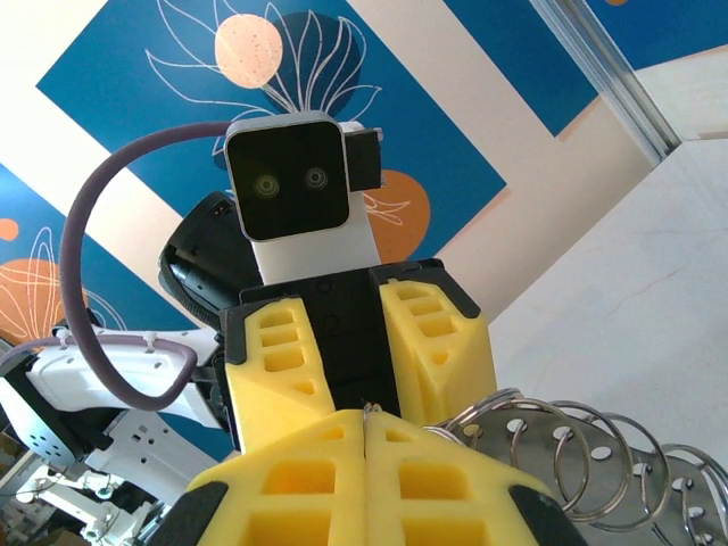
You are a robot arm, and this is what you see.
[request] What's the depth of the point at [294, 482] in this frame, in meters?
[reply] Estimated at 0.073 m.
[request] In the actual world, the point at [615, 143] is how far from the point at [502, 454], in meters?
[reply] It's about 0.800 m.
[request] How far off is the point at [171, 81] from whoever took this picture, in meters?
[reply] Its depth is about 0.662 m.
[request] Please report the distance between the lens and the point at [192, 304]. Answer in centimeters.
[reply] Its depth is about 26.6 cm.
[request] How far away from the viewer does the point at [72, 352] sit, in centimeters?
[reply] Roughly 36.9 cm.
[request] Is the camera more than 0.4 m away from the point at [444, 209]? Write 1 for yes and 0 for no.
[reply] 1
